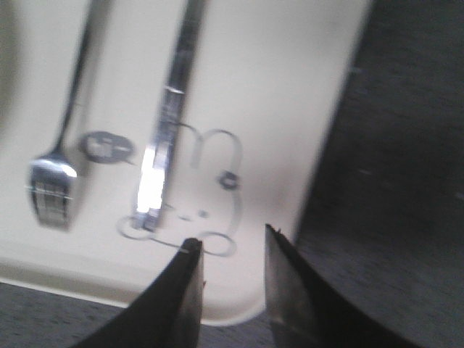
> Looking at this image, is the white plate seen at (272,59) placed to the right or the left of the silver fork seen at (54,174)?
Right
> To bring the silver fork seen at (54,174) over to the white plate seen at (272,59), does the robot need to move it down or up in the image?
Up
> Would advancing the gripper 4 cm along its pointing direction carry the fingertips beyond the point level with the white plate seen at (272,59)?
Nope
